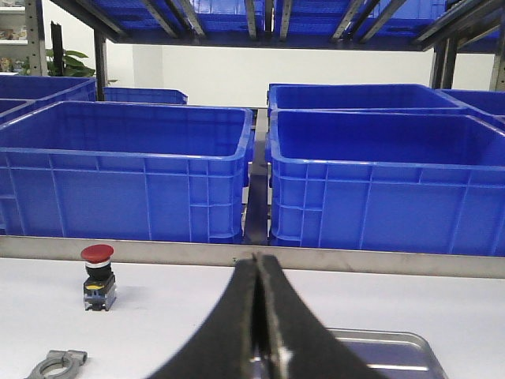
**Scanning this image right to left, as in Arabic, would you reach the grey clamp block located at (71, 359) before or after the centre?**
after

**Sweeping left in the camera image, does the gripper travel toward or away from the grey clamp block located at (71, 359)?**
toward

